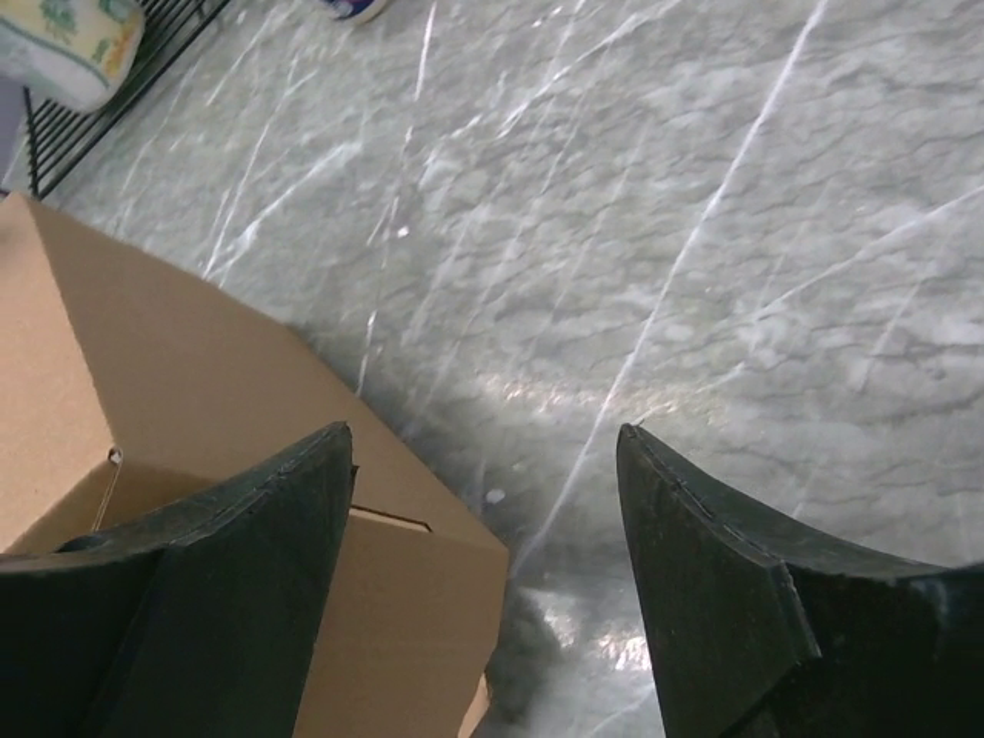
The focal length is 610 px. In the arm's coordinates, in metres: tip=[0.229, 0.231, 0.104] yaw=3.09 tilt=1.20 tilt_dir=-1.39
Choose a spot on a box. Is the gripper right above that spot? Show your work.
Box: at (148, 388)
Going straight down, the gripper lands at: (619, 470)
Gap right in the image ≈ -0.063 m
Gap up in the image ≈ 0.012 m
Image right, in the arm's axes = (cos(yaw), sin(yaw)) = (cos(3.09), sin(3.09)) = (-0.999, 0.052)
Image up, in the arm's axes = (-sin(yaw), cos(yaw)) = (-0.052, -0.999)
Move = gap right * image right + gap up * image up = -0.063 * (-0.999, 0.052) + 0.012 * (-0.052, -0.999) = (0.062, -0.015) m
Target = tip + move = (0.229, 0.231) + (0.062, -0.015) = (0.291, 0.216) m
Length of the move = sqrt(0.062^2 + (-0.015)^2) = 0.064 m
Lined up (within 0.02 m)? 0.064 >= 0.02, so no
